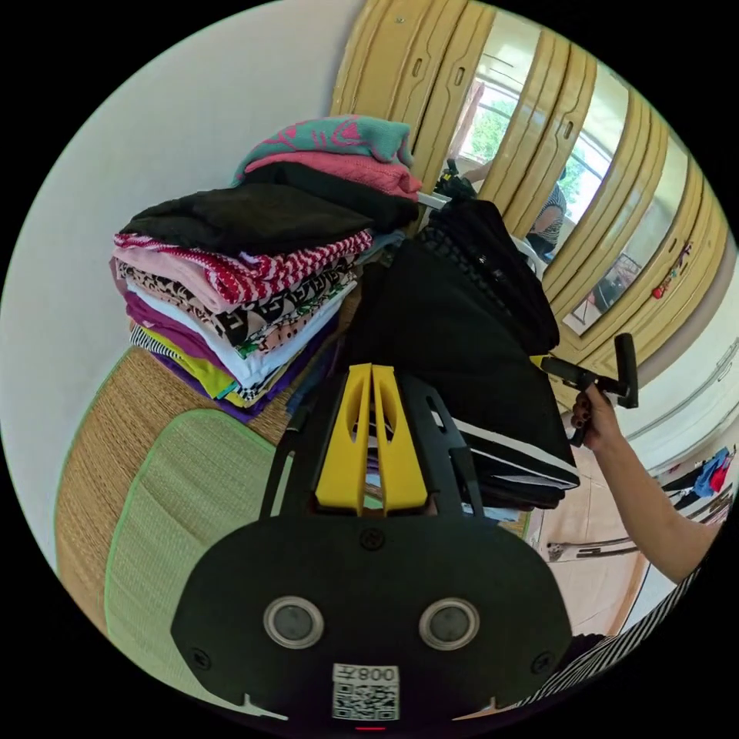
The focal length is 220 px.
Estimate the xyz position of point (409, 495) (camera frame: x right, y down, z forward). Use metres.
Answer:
(0.011, 0.038, 0.063)

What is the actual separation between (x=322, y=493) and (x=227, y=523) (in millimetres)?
307

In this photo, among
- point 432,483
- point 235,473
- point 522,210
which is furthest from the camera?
point 522,210

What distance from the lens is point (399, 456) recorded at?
75mm

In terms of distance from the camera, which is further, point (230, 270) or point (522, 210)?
point (522, 210)

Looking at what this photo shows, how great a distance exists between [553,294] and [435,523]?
0.96 meters

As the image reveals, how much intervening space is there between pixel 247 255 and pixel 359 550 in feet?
0.61

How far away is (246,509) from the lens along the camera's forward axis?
246 mm

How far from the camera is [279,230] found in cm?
14.5

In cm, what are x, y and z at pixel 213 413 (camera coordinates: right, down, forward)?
(-26.5, 6.0, 29.7)

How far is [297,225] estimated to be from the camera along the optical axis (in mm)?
164

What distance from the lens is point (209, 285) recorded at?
0.12 m

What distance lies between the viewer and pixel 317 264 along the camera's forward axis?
0.20 m

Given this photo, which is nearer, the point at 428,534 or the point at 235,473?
the point at 428,534

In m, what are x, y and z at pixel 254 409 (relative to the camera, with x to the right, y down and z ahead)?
(-0.186, 0.050, 0.304)

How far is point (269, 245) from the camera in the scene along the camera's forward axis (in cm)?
14.1

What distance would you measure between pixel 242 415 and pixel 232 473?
9.1cm

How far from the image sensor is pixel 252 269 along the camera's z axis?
0.14m

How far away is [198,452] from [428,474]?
36.1cm

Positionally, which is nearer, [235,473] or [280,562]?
[280,562]

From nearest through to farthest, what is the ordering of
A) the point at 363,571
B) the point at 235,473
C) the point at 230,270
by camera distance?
the point at 363,571
the point at 230,270
the point at 235,473

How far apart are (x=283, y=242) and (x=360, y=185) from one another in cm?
28.6

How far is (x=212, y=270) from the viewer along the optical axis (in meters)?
0.12
